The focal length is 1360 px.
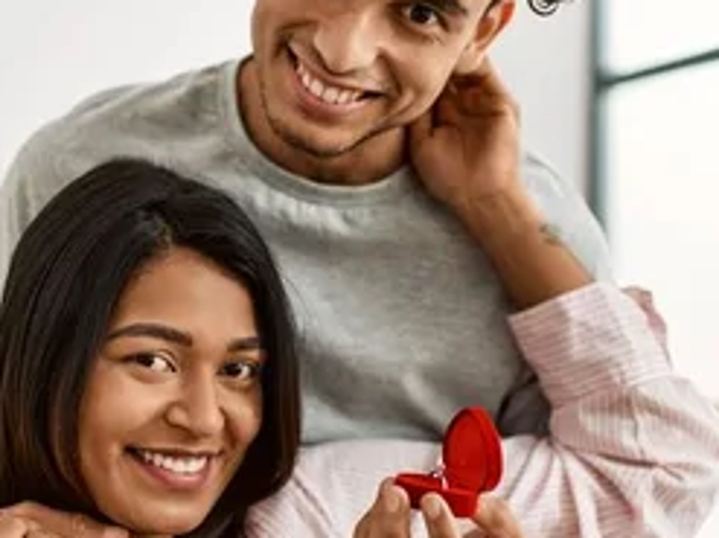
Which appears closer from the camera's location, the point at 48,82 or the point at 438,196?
the point at 438,196

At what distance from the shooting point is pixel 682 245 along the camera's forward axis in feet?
12.5

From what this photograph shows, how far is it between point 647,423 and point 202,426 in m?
0.35

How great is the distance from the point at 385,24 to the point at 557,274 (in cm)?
24

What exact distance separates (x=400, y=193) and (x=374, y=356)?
0.44 feet

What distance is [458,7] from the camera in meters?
0.99

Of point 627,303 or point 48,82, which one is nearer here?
point 627,303

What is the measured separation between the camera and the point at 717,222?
361 centimetres

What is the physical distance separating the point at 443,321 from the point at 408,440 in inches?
4.0

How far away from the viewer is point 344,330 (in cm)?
109

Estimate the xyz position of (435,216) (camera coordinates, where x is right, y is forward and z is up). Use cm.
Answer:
(6, 111, 4)

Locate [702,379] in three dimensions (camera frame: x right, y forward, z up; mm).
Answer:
(929, 3689, -300)

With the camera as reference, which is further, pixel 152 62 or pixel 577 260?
pixel 152 62

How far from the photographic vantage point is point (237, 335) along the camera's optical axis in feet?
3.17

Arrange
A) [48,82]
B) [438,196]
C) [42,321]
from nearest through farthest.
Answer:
[42,321] → [438,196] → [48,82]

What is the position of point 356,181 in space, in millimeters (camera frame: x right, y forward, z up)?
(-2, 1104, 70)

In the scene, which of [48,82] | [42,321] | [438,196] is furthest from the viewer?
[48,82]

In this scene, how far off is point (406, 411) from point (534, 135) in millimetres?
3135

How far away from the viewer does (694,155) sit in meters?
3.74

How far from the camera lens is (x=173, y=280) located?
95 centimetres

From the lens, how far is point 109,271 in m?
0.94

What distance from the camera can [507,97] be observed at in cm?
113

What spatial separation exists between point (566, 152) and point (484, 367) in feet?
10.3
